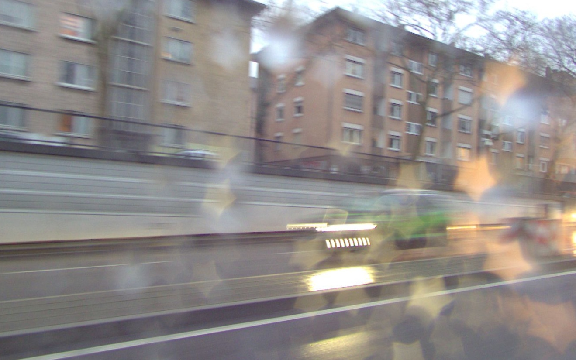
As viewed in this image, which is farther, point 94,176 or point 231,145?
point 231,145

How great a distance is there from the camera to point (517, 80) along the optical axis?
371 inches

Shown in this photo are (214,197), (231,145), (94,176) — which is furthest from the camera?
(231,145)

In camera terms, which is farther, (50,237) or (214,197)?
(214,197)

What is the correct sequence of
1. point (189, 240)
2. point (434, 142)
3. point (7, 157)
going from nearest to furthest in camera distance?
point (7, 157), point (189, 240), point (434, 142)

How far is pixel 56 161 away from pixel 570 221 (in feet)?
43.2

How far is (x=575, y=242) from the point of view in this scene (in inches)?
390

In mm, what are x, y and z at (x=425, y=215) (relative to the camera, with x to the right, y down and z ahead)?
(3171, 803, 10378)

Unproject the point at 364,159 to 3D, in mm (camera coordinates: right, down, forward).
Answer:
(6458, -1665, 37667)

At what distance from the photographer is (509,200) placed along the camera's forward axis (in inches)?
381

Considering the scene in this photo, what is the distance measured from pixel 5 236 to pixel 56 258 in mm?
1406

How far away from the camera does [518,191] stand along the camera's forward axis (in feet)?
31.2

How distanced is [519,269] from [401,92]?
32.8 m

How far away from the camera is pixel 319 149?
3653 centimetres

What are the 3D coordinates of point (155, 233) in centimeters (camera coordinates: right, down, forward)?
(-418, 162, 1321)

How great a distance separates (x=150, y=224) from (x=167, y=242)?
0.74m

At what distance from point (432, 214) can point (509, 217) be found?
5.26 ft

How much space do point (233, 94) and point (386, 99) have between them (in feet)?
50.2

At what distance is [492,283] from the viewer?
9.59 m

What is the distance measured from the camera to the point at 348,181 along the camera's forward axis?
1806 cm

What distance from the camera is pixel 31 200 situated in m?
11.3

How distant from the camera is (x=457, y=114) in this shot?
1785 inches
